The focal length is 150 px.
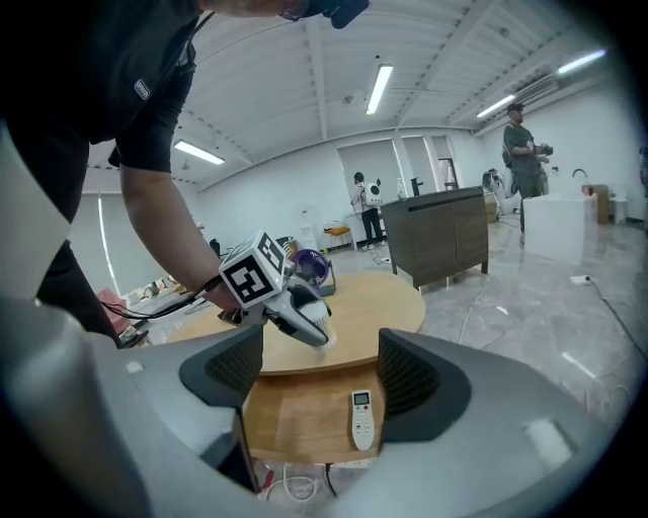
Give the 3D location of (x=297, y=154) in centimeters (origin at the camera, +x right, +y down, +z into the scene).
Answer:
(-60.7, -247.3, 339.6)

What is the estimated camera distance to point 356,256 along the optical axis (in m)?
2.699

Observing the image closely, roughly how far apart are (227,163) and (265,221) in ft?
5.919

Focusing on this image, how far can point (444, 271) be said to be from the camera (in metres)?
0.950

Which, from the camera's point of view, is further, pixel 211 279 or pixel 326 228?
pixel 326 228

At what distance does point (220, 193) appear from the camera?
3.635 meters

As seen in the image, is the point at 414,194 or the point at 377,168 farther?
the point at 377,168

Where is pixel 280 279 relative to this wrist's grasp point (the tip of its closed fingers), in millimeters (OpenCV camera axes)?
(-45, -20, 85)

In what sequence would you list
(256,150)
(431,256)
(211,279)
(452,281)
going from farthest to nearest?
(256,150), (452,281), (431,256), (211,279)

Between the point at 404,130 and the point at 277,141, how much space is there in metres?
3.280

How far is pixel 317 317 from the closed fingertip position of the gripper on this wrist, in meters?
0.138

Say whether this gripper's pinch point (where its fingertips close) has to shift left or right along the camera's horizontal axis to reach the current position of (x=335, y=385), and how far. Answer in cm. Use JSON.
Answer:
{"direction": "right", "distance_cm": 4.0}

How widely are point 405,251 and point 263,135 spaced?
3.432m

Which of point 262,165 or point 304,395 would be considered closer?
point 304,395

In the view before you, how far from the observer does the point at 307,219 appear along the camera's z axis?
3.504 m

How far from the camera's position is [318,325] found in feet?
0.754

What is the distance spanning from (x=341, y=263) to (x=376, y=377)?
225.1 cm

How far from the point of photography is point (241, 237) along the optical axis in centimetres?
385.2

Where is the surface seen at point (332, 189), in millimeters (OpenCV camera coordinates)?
(263, -1547, 3528)

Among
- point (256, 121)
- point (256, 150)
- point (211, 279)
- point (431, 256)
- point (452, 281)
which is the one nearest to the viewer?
point (211, 279)

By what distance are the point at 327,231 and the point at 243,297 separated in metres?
3.157

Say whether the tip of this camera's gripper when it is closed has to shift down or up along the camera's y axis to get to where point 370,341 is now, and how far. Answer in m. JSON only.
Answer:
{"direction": "down", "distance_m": 0.135}

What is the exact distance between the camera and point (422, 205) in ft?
2.868

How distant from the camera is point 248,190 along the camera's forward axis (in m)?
3.610

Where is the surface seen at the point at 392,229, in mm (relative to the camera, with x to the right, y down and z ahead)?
(577, -202, 1180)

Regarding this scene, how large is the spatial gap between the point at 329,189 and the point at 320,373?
12.150 ft

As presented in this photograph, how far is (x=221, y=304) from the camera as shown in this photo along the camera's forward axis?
21.4cm
